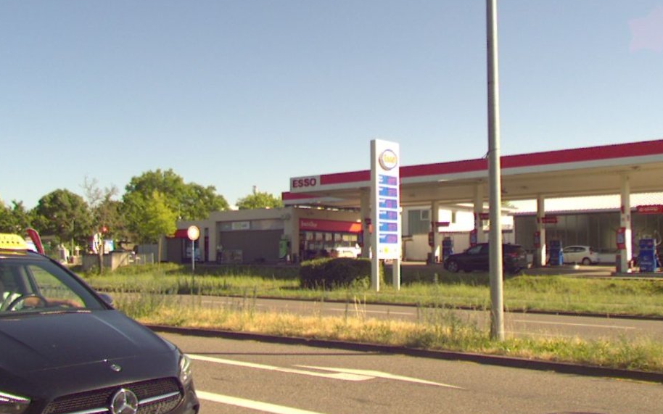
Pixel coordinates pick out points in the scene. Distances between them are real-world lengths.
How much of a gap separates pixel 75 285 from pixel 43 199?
70.7m

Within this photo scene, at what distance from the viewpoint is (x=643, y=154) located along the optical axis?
32832 millimetres

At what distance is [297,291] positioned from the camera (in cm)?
3320

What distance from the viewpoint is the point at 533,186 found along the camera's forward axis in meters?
43.6

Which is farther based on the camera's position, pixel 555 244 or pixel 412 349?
pixel 555 244

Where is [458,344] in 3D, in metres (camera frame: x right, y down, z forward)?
(1.71, 1.81, 9.85)

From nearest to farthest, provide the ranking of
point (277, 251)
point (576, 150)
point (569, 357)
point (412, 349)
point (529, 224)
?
point (569, 357) < point (412, 349) < point (576, 150) < point (277, 251) < point (529, 224)

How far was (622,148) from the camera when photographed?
33.4m

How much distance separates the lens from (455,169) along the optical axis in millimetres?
38635

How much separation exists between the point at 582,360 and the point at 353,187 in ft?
112

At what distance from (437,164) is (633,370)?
3150 centimetres

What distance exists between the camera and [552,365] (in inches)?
340

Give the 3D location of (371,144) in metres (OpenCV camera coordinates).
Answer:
(1.67, -2.60, 31.51)

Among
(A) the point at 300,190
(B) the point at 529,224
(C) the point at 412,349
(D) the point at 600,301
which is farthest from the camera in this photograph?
(B) the point at 529,224

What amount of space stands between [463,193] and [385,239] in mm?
16840

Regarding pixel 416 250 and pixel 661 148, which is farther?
pixel 416 250

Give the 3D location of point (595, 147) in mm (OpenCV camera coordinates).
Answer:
(12172, -2655, 34148)

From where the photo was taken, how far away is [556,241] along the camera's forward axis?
157 feet

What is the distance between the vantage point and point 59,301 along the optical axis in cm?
611

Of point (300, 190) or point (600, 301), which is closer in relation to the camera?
point (600, 301)

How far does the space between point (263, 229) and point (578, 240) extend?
2485cm

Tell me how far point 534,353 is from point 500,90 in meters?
3.49

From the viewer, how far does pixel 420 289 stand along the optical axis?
30.1 metres
